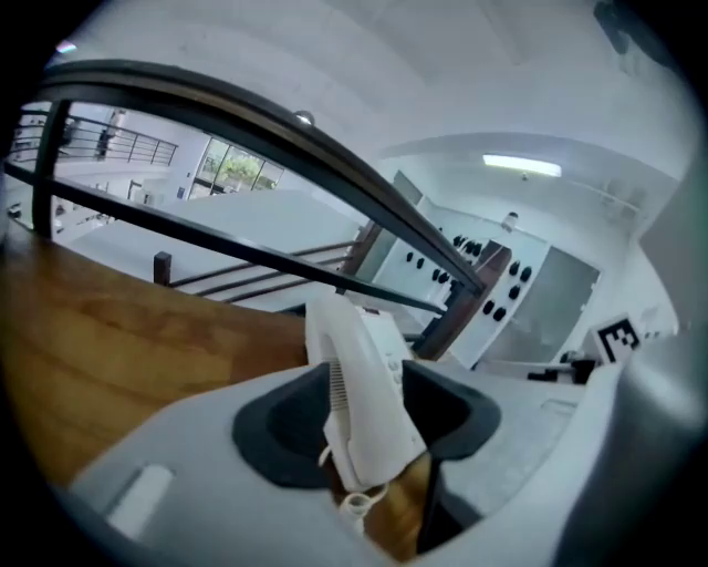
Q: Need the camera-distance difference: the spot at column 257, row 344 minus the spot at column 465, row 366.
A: I'd say -2.22 meters.
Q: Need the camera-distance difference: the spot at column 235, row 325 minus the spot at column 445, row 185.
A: I'd say -3.30 meters.
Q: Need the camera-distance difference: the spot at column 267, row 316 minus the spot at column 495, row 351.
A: I'd say -1.91 meters.
